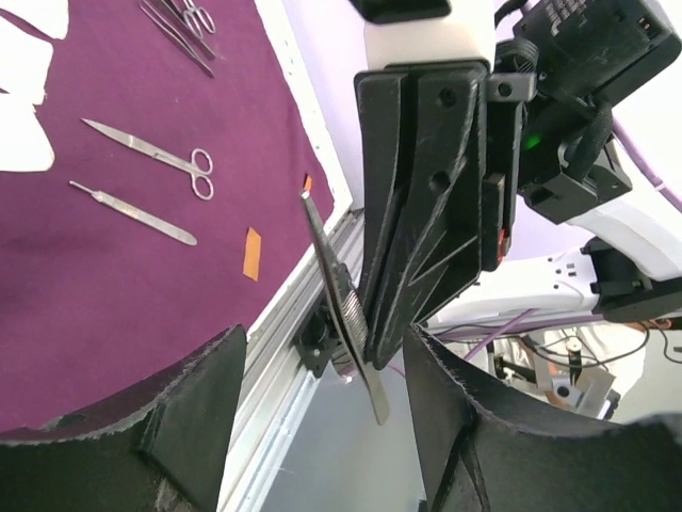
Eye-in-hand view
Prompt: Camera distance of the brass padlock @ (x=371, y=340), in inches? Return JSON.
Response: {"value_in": null}

Prompt: I want to know how far the forceps @ (x=341, y=299) is from the camera. [inches] Return JSON.
Response: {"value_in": 6.4}

